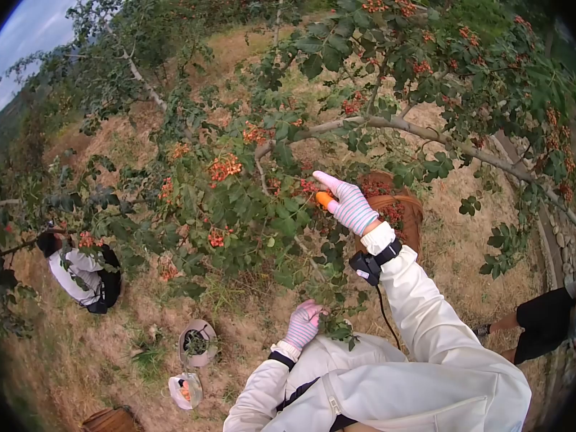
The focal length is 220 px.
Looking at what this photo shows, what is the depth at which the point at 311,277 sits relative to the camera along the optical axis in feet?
1.409

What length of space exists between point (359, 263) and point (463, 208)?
0.368 m

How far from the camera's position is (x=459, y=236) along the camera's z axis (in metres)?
1.622

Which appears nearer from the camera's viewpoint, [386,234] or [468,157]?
[386,234]

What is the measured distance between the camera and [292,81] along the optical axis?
9.787ft

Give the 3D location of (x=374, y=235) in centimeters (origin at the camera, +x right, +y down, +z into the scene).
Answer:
(15.2, 3.4, 36.6)

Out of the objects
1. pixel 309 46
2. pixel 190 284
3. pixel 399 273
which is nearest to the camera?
pixel 309 46

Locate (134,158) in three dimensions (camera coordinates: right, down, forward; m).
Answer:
(-2.146, -0.799, 2.464)

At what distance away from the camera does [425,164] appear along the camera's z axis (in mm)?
391

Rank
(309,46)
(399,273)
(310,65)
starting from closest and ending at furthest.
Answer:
(309,46) → (310,65) → (399,273)

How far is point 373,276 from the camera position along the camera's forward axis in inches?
14.80

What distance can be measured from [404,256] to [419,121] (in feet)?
10.019

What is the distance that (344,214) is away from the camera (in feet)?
1.304

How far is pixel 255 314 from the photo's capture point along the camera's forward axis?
1387mm

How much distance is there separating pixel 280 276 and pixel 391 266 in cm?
21.4

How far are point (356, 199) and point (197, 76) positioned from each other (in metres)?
4.434

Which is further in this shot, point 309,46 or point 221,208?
point 221,208

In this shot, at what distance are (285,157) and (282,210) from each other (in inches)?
4.37

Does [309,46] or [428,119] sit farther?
[428,119]

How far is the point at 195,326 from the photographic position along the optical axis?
1.275 meters

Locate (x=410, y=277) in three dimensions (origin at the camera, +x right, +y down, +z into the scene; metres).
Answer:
(0.214, 0.108, 0.335)

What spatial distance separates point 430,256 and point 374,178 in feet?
3.209

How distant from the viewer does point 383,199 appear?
0.691 metres
